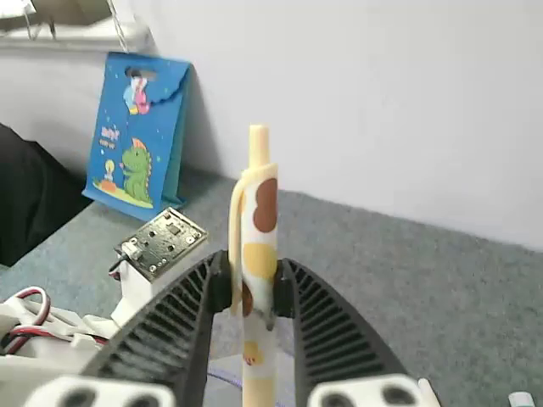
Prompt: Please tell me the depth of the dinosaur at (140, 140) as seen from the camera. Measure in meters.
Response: 0.66 m

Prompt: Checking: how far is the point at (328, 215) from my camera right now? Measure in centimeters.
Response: 61 cm

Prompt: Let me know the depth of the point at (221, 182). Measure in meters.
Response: 0.73 m

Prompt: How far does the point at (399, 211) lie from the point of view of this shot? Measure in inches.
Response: 23 in

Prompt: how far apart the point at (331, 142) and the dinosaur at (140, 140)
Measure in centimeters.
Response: 33 cm

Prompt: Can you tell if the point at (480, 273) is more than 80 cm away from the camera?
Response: No

